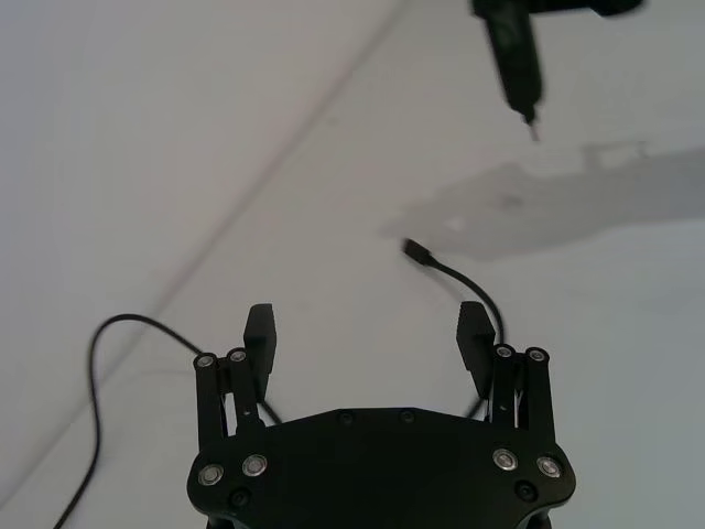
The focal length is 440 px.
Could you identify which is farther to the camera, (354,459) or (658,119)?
(658,119)

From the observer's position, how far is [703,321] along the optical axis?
24.0 cm

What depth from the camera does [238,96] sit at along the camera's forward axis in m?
0.485

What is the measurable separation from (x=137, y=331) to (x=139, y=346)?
26mm

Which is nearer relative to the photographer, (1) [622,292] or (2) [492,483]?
(2) [492,483]

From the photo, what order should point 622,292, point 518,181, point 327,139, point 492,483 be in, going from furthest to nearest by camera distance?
point 327,139 > point 518,181 > point 622,292 > point 492,483

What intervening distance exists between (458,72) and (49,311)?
1.653 ft

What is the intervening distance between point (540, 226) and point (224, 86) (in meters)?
0.356

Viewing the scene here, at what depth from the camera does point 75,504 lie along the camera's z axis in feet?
0.973

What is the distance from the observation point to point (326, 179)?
0.457 metres

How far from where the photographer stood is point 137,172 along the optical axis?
406 millimetres

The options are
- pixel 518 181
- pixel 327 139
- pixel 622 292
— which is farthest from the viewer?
pixel 327 139

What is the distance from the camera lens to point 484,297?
0.956 ft

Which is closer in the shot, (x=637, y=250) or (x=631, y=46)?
(x=637, y=250)

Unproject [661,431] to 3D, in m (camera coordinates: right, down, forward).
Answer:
(0.152, 0.081, 0.210)

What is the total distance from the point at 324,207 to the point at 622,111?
284mm

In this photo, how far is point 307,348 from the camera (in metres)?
0.307

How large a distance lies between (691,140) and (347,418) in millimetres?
375

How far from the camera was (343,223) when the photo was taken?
1.300 ft

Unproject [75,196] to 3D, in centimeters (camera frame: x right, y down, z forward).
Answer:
(-23.6, -6.0, 36.7)

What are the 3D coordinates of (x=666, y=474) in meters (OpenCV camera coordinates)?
(0.146, 0.096, 0.198)

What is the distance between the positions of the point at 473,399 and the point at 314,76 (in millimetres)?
485

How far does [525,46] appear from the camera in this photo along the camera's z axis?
0.219 meters
